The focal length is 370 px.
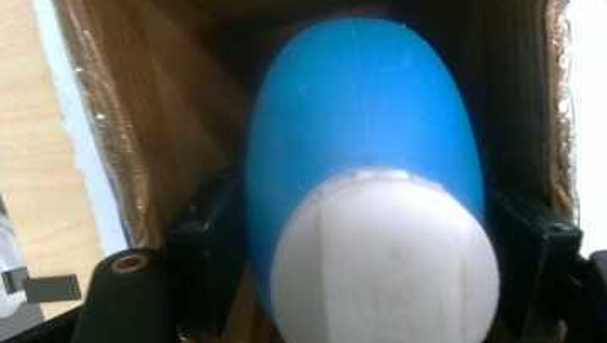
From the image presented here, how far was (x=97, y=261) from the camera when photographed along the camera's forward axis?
11.35 inches

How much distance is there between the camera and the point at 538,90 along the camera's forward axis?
85 mm

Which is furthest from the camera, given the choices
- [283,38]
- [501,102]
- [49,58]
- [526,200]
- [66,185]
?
[66,185]

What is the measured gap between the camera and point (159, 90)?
107mm

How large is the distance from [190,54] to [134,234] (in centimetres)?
7.4

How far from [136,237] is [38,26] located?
258 millimetres

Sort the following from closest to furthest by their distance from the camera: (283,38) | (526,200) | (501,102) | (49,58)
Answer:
(526,200) → (501,102) → (283,38) → (49,58)

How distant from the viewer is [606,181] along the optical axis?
0.23 meters

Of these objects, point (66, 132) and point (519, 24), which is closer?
point (519, 24)

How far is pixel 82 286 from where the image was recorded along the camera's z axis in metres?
0.30

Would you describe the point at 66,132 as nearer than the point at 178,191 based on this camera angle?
No

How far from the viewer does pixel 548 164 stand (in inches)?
3.03

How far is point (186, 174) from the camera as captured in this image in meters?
0.10

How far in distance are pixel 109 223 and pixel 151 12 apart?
212mm

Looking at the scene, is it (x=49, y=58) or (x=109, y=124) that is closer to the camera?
(x=109, y=124)

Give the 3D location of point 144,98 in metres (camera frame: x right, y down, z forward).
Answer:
(-0.042, -0.019, 0.098)

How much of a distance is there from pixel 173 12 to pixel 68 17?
0.05m

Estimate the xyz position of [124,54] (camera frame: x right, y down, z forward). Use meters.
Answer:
(-0.044, -0.029, 0.092)

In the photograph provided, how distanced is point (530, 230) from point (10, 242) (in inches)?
51.03

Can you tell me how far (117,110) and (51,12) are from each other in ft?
0.74

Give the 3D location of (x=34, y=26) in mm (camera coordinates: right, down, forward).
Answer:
(-186, -101, 262)

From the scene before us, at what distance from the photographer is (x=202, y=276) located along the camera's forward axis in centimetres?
6.9

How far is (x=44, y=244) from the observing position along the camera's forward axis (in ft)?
0.97
